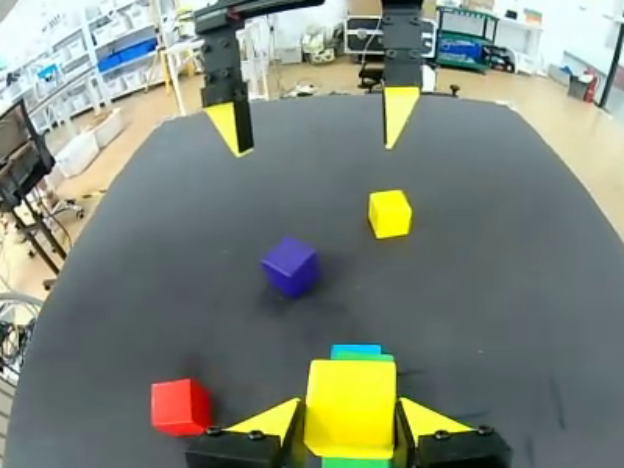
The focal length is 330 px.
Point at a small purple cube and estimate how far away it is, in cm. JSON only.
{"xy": [290, 264], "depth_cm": 24.1}
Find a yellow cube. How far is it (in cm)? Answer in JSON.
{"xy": [390, 212], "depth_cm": 28.0}
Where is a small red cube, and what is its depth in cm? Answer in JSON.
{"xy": [180, 403], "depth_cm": 17.3}
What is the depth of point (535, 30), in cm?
297.9
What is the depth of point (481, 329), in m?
0.241
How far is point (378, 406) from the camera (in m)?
0.105
